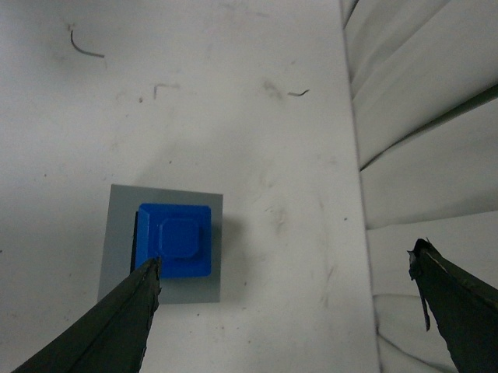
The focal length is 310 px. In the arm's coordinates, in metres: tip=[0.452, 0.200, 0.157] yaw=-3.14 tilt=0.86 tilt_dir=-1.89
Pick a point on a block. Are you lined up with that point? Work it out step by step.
Block: at (175, 241)
Spot straight below the gripper: (202, 268)
Offset right in the image ≈ -0.020 m
Offset up in the image ≈ 0.013 m
Image right, in the arm's axes = (cos(yaw), sin(yaw)) = (cos(-3.14), sin(-3.14)) = (-1.000, -0.002)
Image up, in the arm's axes = (-sin(yaw), cos(yaw)) = (0.002, -1.000)
Move = offset right × image right + offset up × image up = -0.020 × (-1.000, -0.002) + 0.013 × (0.002, -1.000) = (0.020, -0.013) m
Target = tip + move = (0.452, 0.200) + (0.020, -0.013) = (0.472, 0.187) m
Length of the move = √(0.020² + (-0.013)²) = 0.024 m
Lined up (within 0.02 m)? 0.024 ≥ 0.02, so no
